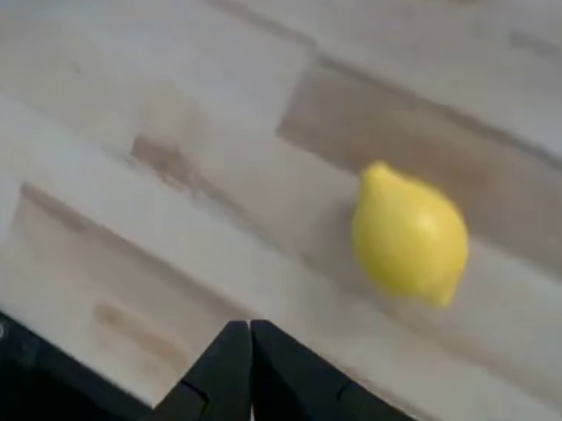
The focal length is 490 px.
width of the yellow lemon in scene (centimeters) = 4.7
